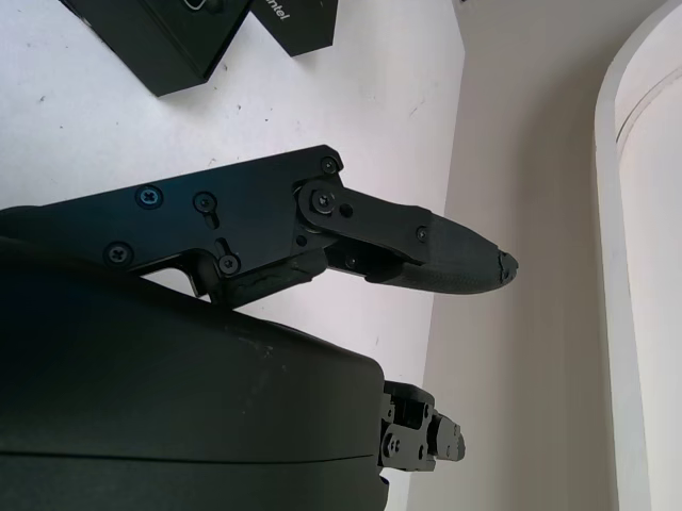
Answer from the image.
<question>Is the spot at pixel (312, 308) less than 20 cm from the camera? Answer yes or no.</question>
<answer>no</answer>
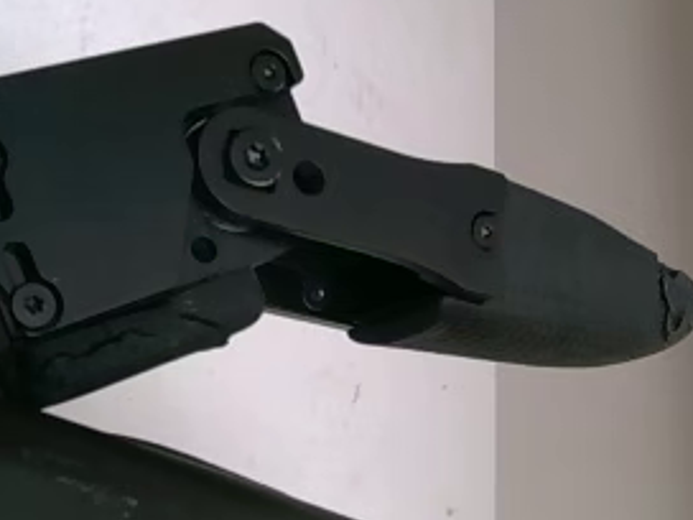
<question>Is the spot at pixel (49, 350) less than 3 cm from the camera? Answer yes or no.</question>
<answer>no</answer>
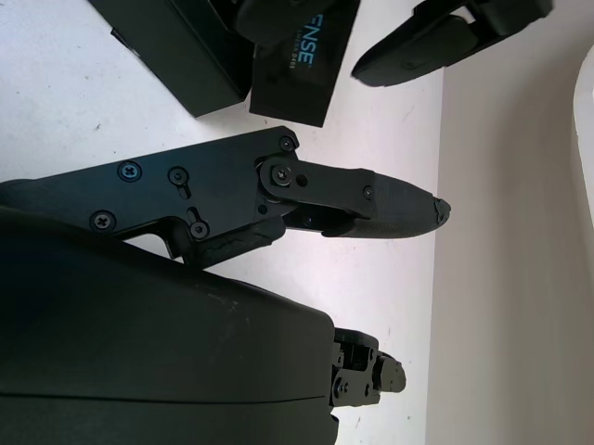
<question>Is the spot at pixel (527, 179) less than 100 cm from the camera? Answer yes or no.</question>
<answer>yes</answer>
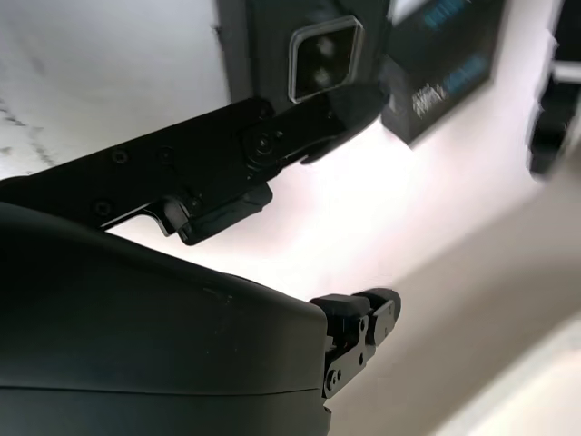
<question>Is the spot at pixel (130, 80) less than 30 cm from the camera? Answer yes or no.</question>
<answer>yes</answer>
